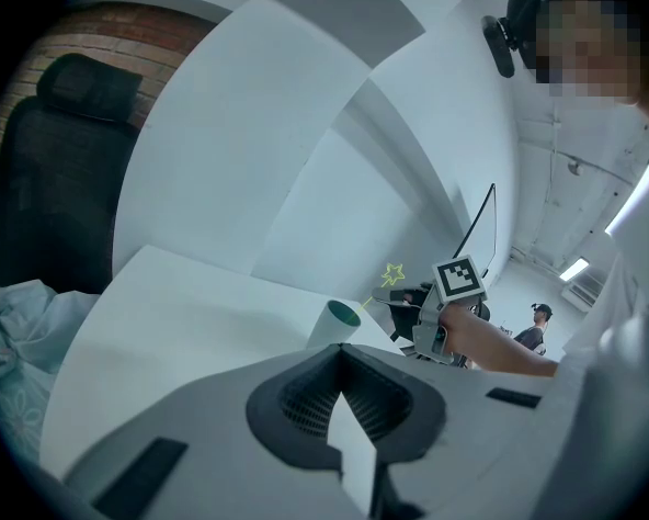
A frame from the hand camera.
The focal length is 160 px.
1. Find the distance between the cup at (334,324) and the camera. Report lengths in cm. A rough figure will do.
Around 29 centimetres.
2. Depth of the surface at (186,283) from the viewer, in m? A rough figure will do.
Maybe 0.30 metres.
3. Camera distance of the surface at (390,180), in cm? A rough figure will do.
I'd estimate 73 centimetres.
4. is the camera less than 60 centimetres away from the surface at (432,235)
no
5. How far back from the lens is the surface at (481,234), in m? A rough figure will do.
It's 0.79 metres away.
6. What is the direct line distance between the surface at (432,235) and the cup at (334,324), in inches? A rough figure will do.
They're about 45 inches apart.
